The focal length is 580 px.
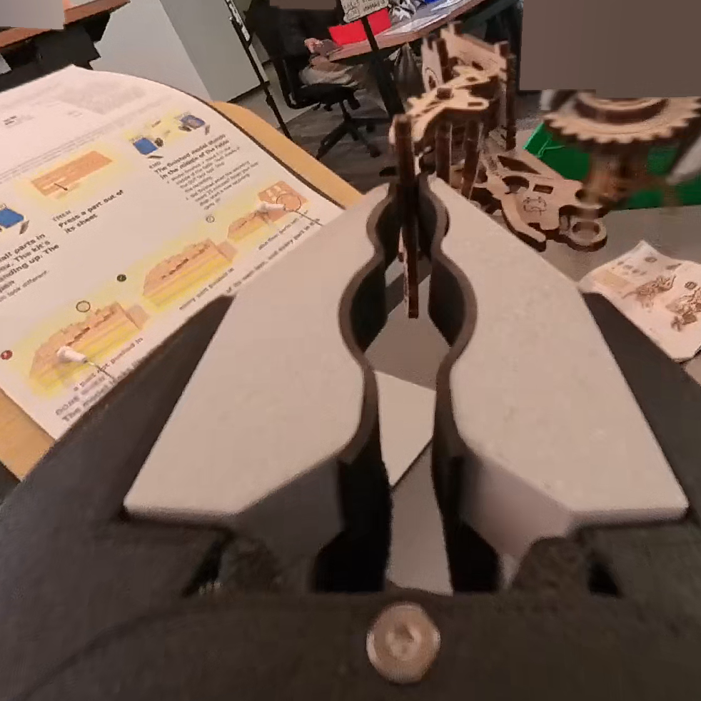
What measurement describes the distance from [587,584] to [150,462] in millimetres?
50

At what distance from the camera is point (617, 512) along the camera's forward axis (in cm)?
6.5

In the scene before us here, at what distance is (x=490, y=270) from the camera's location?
0.097m

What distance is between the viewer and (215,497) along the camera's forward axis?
0.233 feet

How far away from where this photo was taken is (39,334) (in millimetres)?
416

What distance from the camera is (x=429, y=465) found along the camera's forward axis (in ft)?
1.689

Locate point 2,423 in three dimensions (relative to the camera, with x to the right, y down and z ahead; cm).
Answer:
(-20.9, 3.6, 39.2)

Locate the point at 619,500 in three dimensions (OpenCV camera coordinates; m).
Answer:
(0.031, 0.016, 0.066)

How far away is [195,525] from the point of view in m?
0.069

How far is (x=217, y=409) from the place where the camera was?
0.080m

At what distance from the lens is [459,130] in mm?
144

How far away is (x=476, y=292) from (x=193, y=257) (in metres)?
0.407

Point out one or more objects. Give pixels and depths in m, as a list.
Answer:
- instruction sheet (42, 225): 0.449 m
- folded leaflet (676, 293): 0.514 m
